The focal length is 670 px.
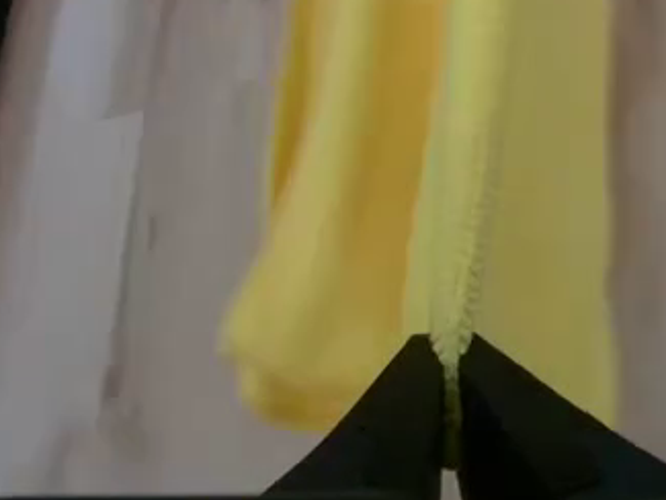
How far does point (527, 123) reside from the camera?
0.595ft

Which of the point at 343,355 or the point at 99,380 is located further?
the point at 99,380

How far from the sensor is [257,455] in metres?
0.207

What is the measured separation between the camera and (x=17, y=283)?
273 millimetres

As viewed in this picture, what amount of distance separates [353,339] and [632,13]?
0.415ft

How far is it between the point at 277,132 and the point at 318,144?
0.028m

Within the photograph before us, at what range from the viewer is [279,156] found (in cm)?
22.7

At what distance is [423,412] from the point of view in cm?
7.5

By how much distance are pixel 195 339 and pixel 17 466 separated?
8.6 cm

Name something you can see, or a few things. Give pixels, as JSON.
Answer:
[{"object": "yellow cloth", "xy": [507, 140]}]

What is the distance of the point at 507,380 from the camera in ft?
0.276

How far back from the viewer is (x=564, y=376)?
0.545ft

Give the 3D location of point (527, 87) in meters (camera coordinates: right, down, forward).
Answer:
(0.055, -0.046, 0.184)

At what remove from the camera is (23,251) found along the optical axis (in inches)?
10.89

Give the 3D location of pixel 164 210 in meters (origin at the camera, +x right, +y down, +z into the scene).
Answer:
(-0.061, -0.015, 0.249)

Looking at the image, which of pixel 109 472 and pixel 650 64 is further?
pixel 109 472

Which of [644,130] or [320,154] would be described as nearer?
[644,130]

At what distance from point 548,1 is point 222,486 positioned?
0.583 ft
